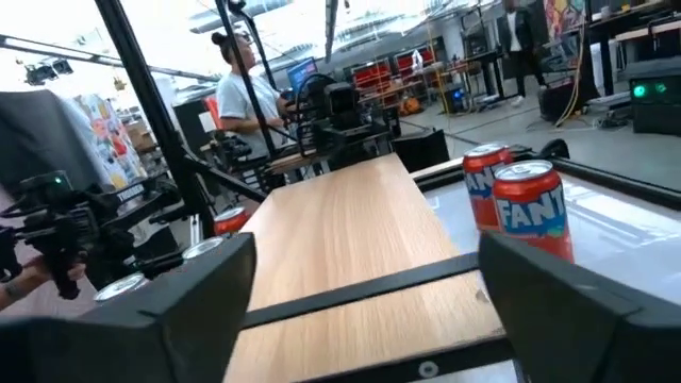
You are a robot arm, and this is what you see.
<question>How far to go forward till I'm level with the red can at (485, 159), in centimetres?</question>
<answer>36.3</answer>
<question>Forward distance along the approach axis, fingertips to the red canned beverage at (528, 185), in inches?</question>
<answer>9.0</answer>
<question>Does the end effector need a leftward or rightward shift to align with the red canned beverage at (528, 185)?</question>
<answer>right</answer>
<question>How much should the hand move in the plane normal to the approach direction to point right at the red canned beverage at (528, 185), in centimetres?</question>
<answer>right: 17.3, then down: 5.9</answer>
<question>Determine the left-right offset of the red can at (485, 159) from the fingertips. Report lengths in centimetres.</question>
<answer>right: 18.4</answer>
